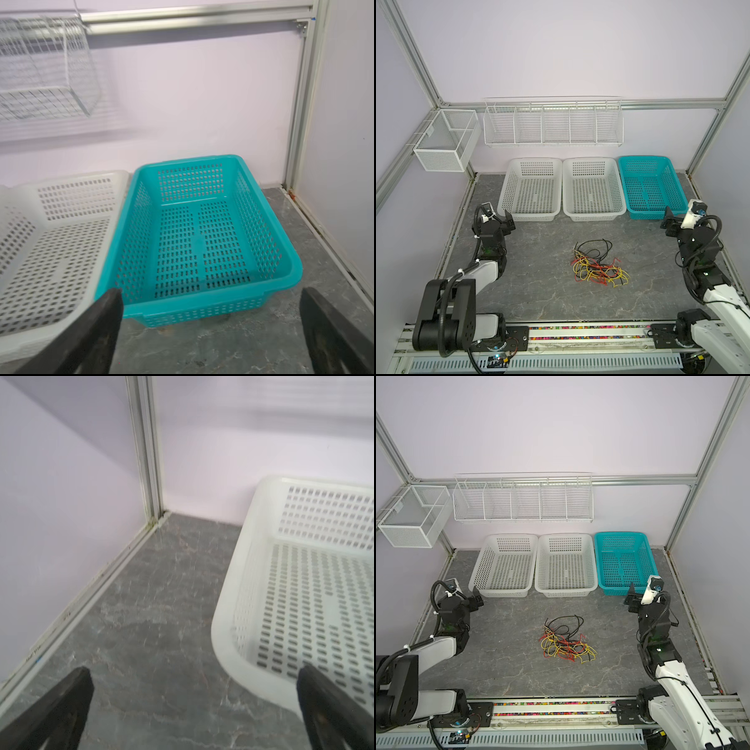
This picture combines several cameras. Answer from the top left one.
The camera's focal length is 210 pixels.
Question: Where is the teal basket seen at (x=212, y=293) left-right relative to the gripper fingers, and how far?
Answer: 4 millimeters to the right

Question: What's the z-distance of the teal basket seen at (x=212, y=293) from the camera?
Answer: 246 millimeters

